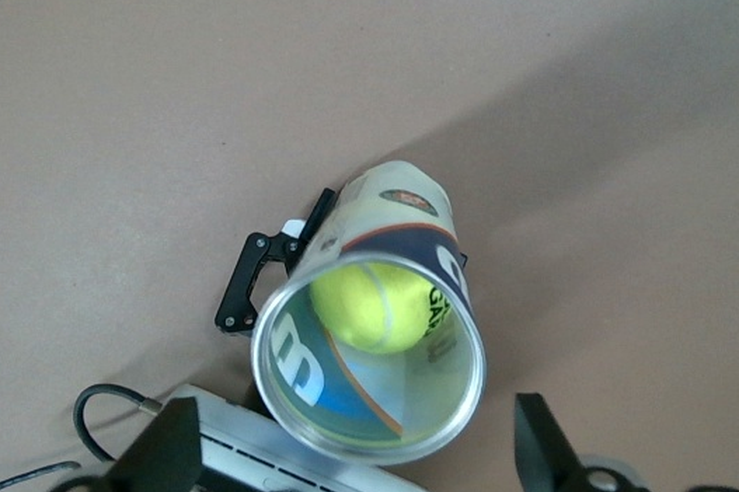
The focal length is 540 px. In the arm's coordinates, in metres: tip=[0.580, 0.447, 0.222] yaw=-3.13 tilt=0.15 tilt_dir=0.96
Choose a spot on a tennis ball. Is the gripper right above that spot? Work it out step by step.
Tennis ball: at (375, 304)
Spot straight below the gripper: (383, 300)
Error right in the picture ~ -0.004 m
Error up in the picture ~ -0.002 m
Picture right, in the arm's axes = (cos(yaw), sin(yaw)) = (cos(-3.13), sin(-3.13)) = (-1.000, -0.012)
Picture up, in the arm's axes = (-sin(yaw), cos(yaw)) = (0.012, -1.000)
Move = error right * picture right + error up * picture up = -0.004 * (-1.000, -0.012) + (-0.002) * (0.012, -1.000) = (0.004, 0.002) m
New position = tip + move = (0.580, 0.447) + (0.004, 0.002) = (0.584, 0.449) m
Length of the move = sqrt(0.004**2 + 0.002**2) = 0.004 m
Lined up (within 0.02 m)? 0.004 < 0.02, so yes
